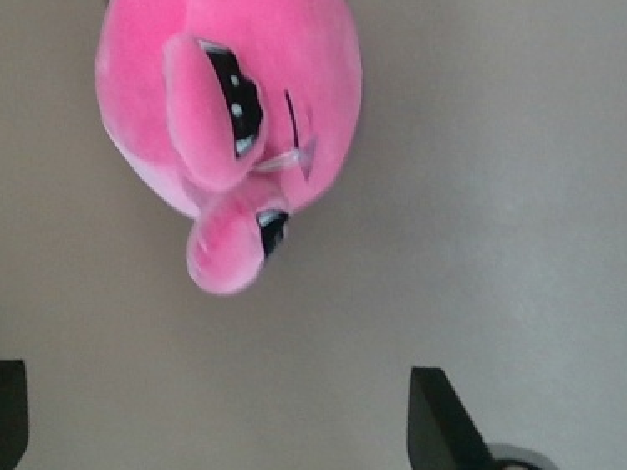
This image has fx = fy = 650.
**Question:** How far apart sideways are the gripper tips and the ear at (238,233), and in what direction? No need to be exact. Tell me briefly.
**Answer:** 1 mm to the right.

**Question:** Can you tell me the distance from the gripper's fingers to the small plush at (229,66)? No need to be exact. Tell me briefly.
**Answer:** Close to 140 mm.

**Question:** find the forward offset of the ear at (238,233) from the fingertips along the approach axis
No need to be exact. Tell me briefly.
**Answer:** Something like 121 mm.

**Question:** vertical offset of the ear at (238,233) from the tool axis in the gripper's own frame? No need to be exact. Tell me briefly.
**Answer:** Shift 20 mm up to line up.

